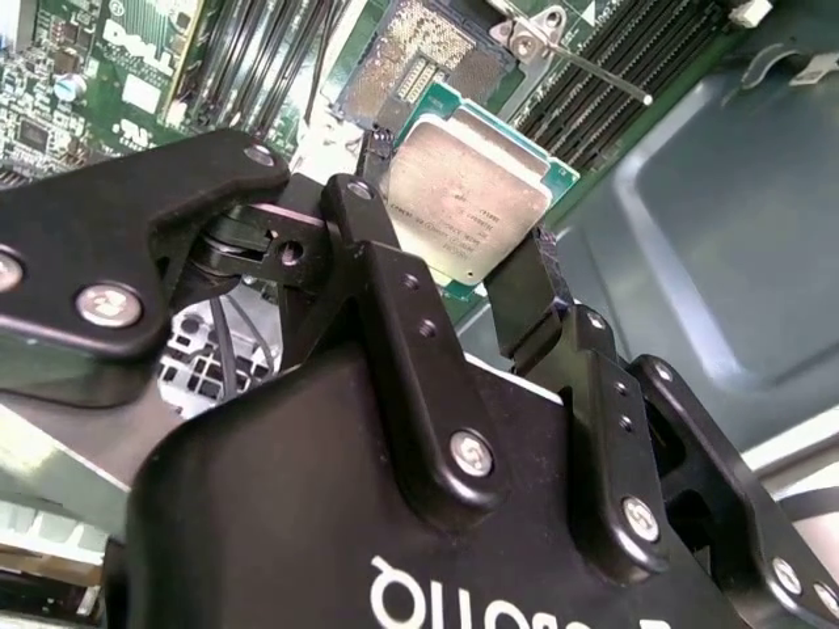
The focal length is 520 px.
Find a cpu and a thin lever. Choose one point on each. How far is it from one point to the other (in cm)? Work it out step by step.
Cpu: pixel (472, 197), depth ≈ 14.4 cm
Thin lever: pixel (597, 72), depth ≈ 16.2 cm
Offset across the image ≈ 6.0 cm
Depth offset = 16.2 - 14.4 = 1.8 cm
Total distance = √(offset across the image² + depth offset²) = √(6.0² + 1.8²) = 6.3 cm
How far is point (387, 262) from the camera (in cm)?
9.2
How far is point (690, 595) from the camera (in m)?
0.079
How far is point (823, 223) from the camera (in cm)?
14.2
